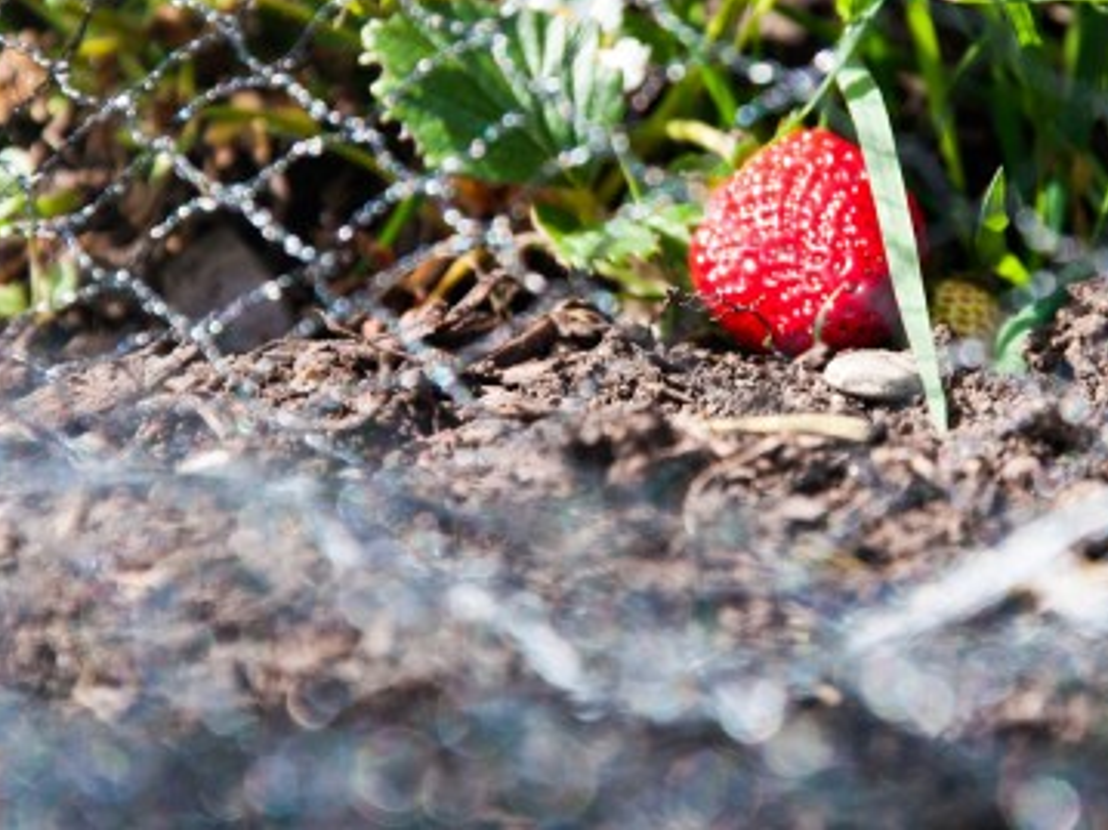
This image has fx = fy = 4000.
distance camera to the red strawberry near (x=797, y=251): 21.2 in
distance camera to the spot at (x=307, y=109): 24.2 in
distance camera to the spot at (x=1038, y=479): 18.7 in
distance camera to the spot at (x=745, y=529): 18.0 in
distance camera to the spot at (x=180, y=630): 17.4 in
